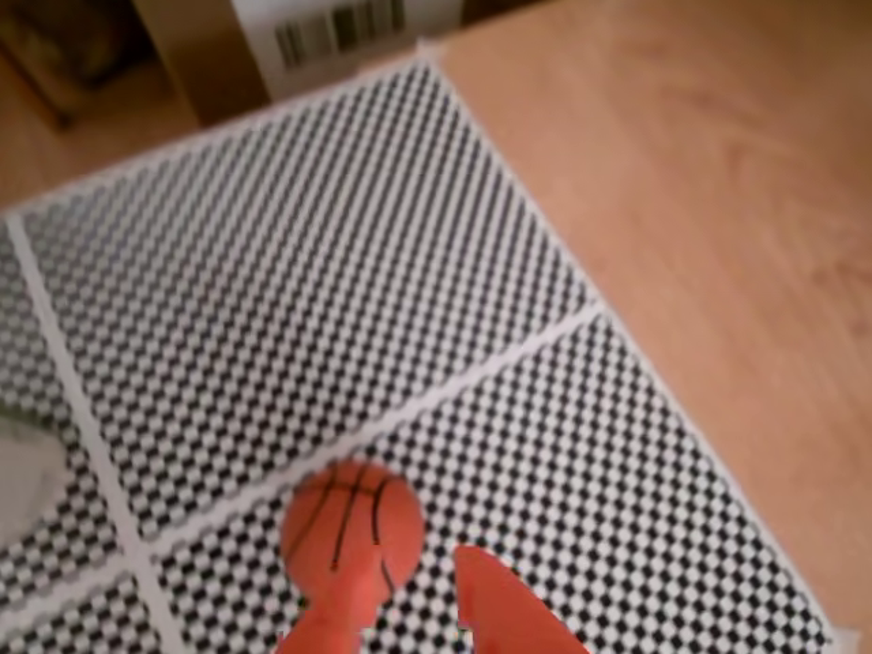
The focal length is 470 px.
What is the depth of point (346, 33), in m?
0.429
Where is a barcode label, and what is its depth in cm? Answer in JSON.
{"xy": [352, 26], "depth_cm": 42.5}
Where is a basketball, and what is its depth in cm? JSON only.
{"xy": [356, 507], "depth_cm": 18.0}
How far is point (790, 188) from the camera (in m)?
0.301
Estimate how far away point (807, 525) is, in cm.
25.0
